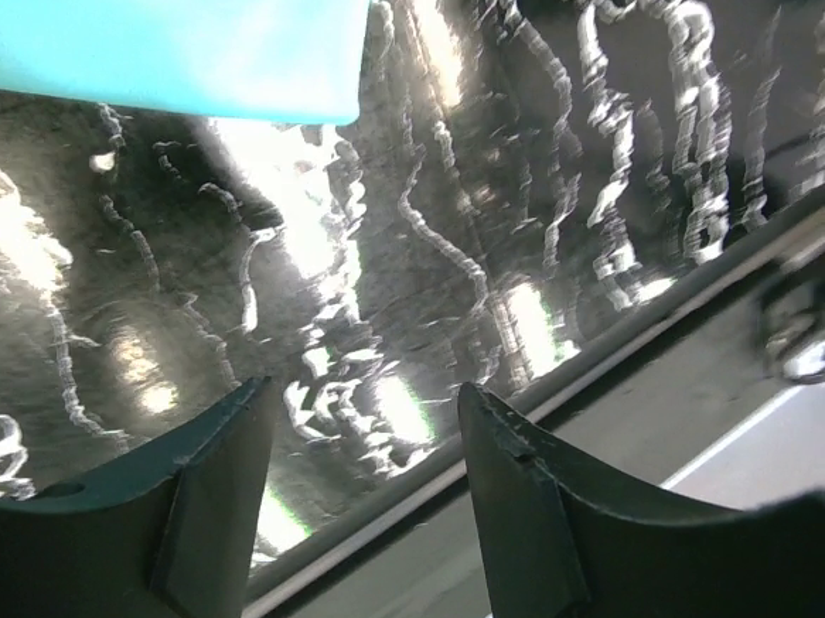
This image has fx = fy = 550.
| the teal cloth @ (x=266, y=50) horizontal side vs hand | Left. |
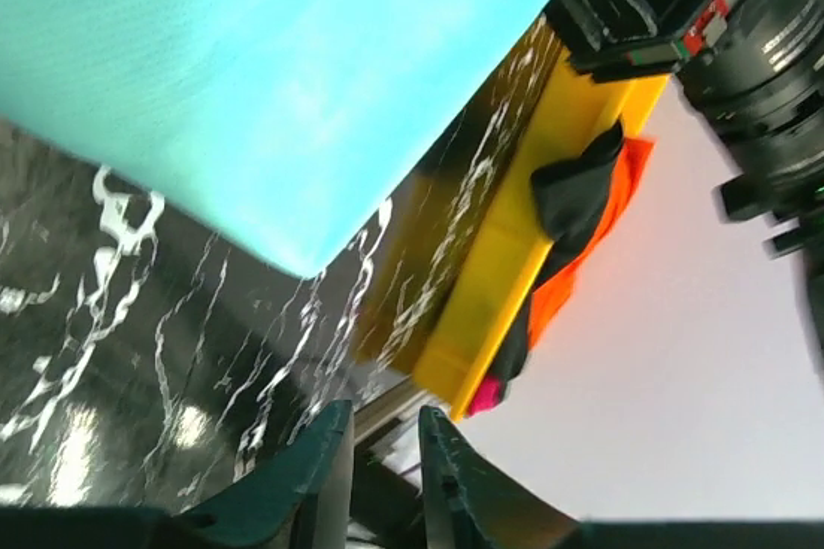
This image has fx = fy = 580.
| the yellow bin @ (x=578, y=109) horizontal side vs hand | Right. |
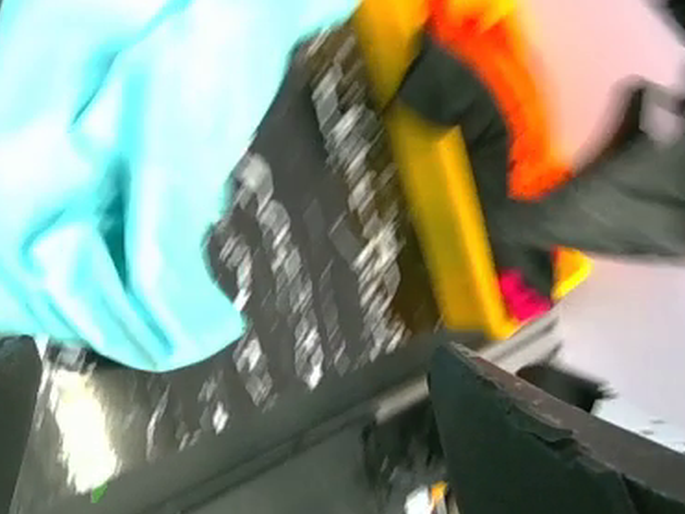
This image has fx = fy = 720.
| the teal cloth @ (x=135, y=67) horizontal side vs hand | Left. |
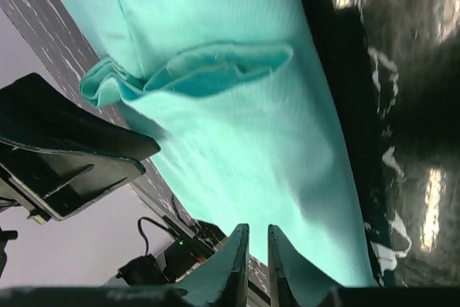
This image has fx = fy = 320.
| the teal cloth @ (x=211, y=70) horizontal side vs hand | Left. |
